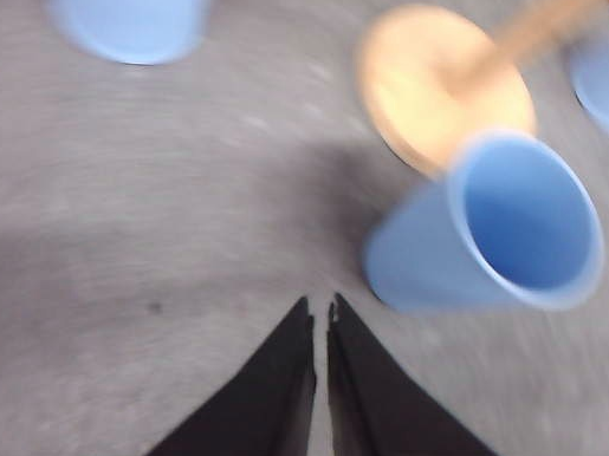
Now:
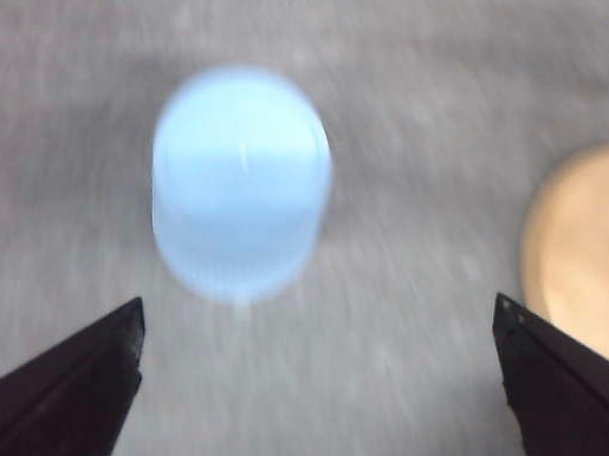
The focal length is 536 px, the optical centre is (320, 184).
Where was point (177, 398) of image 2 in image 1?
[76, 135]
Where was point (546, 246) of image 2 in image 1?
[373, 56]
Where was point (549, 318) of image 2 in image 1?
[379, 101]
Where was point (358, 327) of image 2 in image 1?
[234, 101]
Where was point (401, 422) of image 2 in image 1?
[273, 169]
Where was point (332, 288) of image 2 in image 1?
[211, 72]
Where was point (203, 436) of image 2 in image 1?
[102, 165]
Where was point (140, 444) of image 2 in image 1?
[40, 166]
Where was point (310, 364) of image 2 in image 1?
[195, 122]
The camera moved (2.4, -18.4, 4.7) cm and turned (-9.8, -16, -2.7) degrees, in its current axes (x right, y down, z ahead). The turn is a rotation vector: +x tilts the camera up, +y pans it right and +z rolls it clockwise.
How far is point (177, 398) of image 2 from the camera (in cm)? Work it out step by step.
Same point in image 1: (76, 135)
Lens distortion: small
With the camera's turn undone = (76, 135) rotated by (9.8, 16, 2.7) degrees = (240, 40)
Disparity in y = 40 − 398 = -358 px
Pixels from centre = 40 − 184 = -144 px
Depth = (focal length × move down − pixels from centre × move ahead) / disparity = (536 × (-18.4) − (-144) × 4.7) / (-358) = (-9862.4 − (-676.8)) / (-358) = -9185.6 / (-358) = 25.7 cm
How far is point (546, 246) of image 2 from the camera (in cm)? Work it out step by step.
Same point in image 1: (373, 56)
Lens distortion: small
With the camera's turn undone = (373, 56) rotated by (9.8, 16, 2.7) degrees = (551, -54)
Disparity in y = -54 − 246 = -300 px
Pixels from centre = -54 − 184 = -238 px
Depth = (focal length × move down − pixels from centre × move ahead) / disparity = (536 × (-18.4) − (-238) × 4.7) / (-300) = (-9862.4 − (-1118.6)) / (-300) = -8743.8 / (-300) = 29.1 cm
